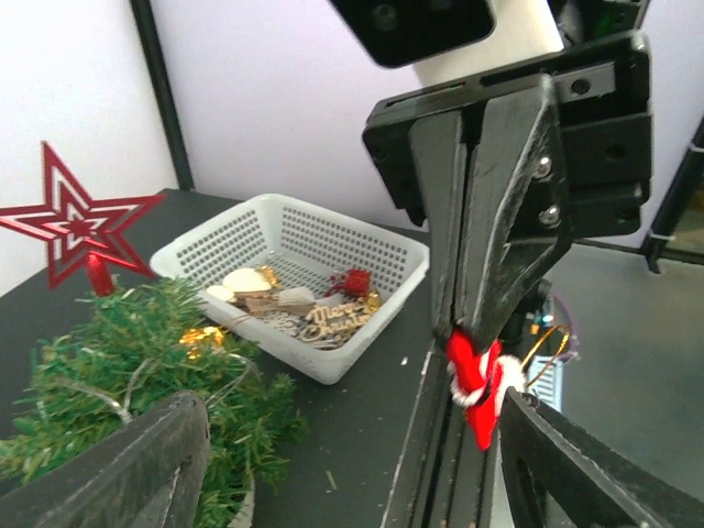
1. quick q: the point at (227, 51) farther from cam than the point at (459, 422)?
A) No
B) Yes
B) Yes
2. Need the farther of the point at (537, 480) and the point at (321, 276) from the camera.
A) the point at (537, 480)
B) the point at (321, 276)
B) the point at (321, 276)
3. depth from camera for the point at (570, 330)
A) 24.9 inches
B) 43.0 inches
A) 24.9 inches
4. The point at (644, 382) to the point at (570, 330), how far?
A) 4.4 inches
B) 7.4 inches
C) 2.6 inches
A) 4.4 inches
